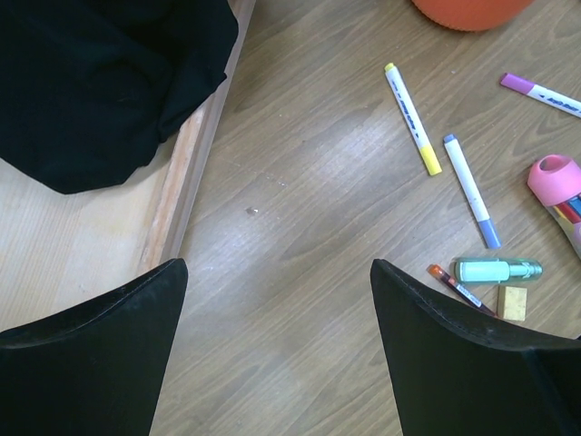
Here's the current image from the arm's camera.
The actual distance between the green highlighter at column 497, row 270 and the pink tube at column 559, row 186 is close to 0.09 m.
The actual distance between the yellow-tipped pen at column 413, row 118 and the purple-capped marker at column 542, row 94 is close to 0.14 m.
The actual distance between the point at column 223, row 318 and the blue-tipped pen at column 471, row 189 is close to 0.28 m.
